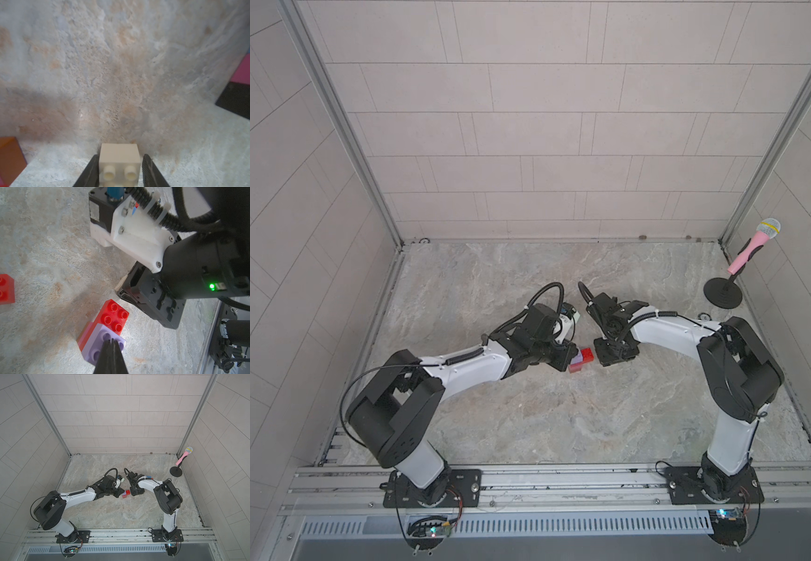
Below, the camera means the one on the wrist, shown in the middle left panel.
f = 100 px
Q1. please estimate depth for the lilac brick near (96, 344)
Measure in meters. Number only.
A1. 0.094

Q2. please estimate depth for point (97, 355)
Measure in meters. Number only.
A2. 0.090

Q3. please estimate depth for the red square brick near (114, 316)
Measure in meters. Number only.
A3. 0.133

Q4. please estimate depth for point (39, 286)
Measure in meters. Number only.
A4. 0.129

